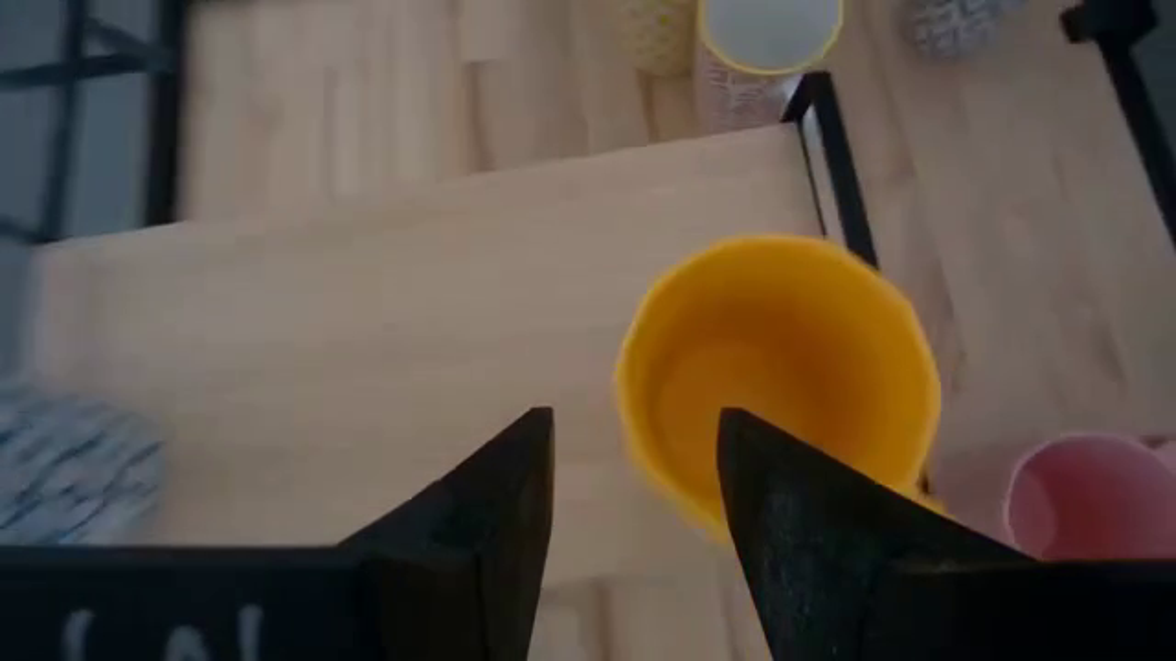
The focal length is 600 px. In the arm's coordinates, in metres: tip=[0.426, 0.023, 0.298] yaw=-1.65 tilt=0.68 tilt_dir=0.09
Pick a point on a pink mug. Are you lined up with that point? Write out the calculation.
Pink mug: at (1072, 498)
Going straight down, the gripper lands at: (660, 472)
Gap right in the image ≈ 0.219 m
Gap up in the image ≈ 0.000 m
Image right, in the arm's axes = (cos(yaw), sin(yaw)) = (cos(-1.65), sin(-1.65)) = (-0.079, -0.997)
Image up, in the arm's axes = (-sin(yaw), cos(yaw)) = (0.997, -0.079)
Move = gap right * image right + gap up * image up = 0.219 * (-0.079, -0.997) + 0.000 * (0.997, -0.079) = (-0.017, -0.218) m
Target = tip + move = (0.426, 0.023) + (-0.017, -0.218) = (0.409, -0.195) m
Length of the move = sqrt((-0.017)^2 + (-0.218)^2) = 0.219 m
Lined up (within 0.02 m)? 0.219 >= 0.02, so no
